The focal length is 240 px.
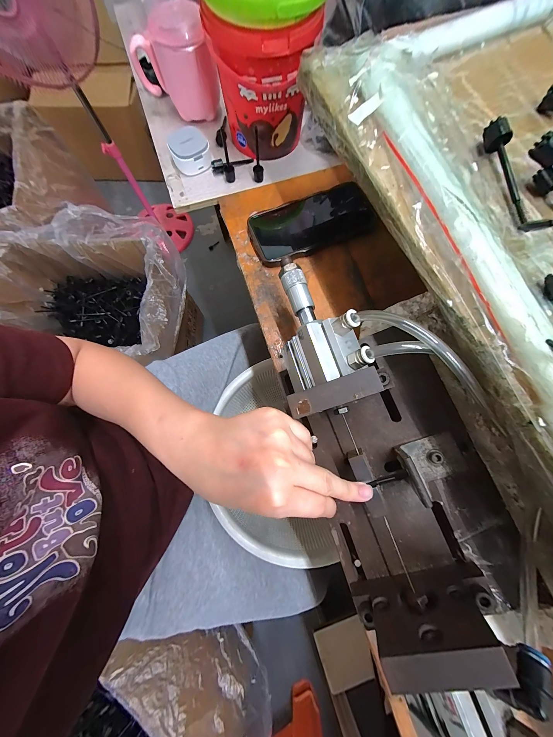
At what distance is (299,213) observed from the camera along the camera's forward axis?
469mm

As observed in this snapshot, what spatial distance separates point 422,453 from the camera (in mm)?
214

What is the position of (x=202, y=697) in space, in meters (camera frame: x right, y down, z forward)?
(-0.144, 0.638, 0.464)

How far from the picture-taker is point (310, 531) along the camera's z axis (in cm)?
43.7

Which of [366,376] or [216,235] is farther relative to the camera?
[216,235]

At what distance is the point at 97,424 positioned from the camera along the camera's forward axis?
0.292 meters

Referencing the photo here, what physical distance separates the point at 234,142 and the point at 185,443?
0.448m

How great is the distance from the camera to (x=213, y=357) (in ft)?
1.515

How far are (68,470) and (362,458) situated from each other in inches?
10.56

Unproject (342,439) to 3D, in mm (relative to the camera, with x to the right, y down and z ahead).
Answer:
(66, 72, 241)

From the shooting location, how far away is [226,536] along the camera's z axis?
15.71 inches

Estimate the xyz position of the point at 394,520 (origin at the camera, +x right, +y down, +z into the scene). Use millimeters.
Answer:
(108, 139, 219)

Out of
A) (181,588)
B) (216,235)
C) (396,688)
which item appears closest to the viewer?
(396,688)

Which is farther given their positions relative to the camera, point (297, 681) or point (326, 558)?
point (297, 681)

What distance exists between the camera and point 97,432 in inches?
11.35

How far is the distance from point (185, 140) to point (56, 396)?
0.373 m

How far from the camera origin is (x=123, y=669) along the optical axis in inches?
17.46

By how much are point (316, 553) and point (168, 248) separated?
0.774 m

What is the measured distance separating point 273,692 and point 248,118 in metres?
1.370

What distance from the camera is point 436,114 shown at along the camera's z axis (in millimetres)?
187

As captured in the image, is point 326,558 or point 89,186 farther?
point 89,186

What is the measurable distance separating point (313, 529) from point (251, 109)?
0.646 metres

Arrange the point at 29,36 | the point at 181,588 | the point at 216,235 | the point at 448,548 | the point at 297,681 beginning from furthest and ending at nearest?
1. the point at 216,235
2. the point at 297,681
3. the point at 29,36
4. the point at 181,588
5. the point at 448,548
